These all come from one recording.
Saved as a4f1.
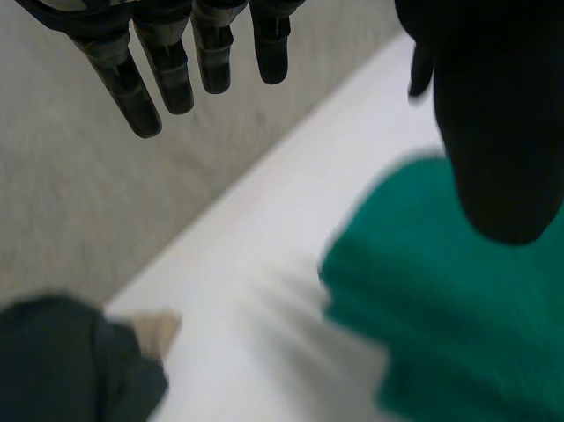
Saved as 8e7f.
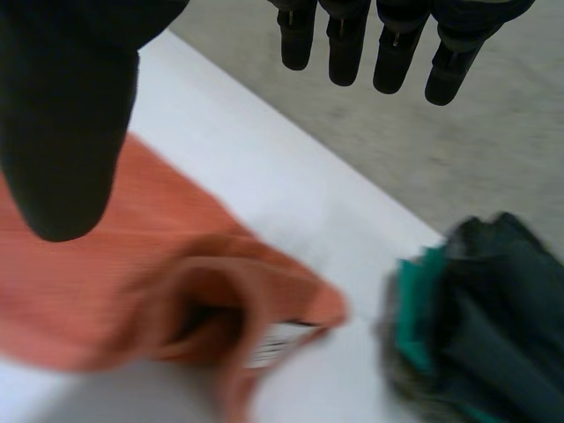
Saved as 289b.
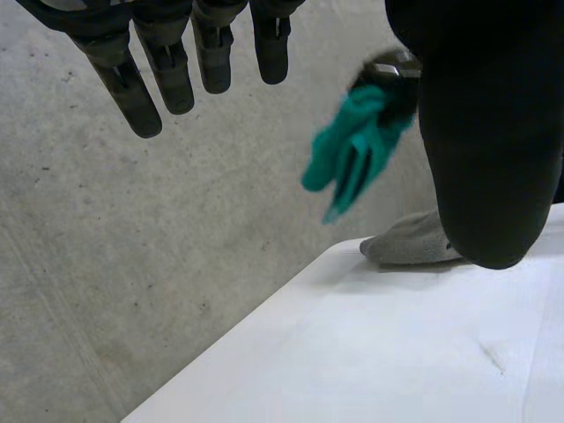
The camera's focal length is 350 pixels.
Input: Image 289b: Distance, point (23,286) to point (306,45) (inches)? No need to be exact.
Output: 38
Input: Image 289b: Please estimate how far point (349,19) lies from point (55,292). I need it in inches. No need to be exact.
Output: 50
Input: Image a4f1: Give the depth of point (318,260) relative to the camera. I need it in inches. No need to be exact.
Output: 13
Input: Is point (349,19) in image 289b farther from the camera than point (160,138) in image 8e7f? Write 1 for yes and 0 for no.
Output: 1
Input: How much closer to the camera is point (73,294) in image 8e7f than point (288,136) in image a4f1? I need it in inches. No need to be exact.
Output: 21
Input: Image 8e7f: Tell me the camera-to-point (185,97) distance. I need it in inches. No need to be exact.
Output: 21
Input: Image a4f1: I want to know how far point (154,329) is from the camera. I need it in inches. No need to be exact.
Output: 15
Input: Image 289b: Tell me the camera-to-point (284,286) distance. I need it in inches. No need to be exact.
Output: 33
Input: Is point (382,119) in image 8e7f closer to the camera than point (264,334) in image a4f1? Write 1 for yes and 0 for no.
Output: 0
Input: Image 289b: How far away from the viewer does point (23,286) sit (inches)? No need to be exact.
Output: 20
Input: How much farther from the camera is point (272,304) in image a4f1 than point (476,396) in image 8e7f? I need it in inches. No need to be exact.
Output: 4
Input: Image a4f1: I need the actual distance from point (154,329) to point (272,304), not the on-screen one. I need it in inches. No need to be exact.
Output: 6
